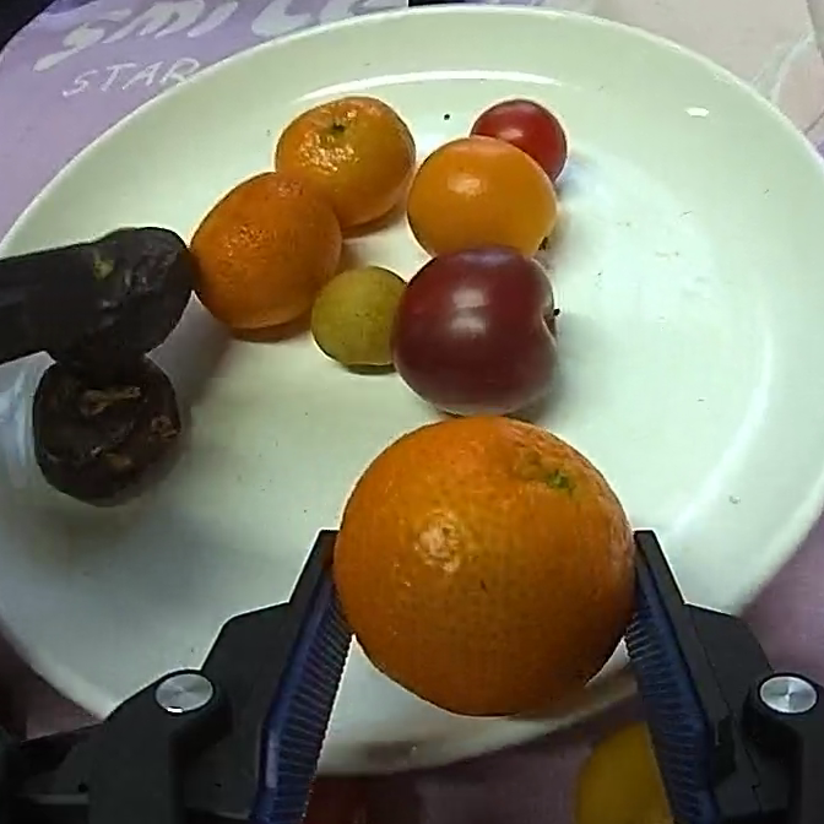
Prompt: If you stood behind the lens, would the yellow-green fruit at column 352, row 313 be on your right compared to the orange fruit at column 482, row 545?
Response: No.

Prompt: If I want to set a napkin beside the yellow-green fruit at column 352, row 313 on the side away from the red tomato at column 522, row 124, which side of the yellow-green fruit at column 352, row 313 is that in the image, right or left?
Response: Left.

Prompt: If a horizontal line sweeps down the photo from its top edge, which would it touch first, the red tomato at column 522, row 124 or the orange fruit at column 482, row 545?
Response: The red tomato.

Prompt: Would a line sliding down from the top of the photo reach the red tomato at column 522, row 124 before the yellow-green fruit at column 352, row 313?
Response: Yes.

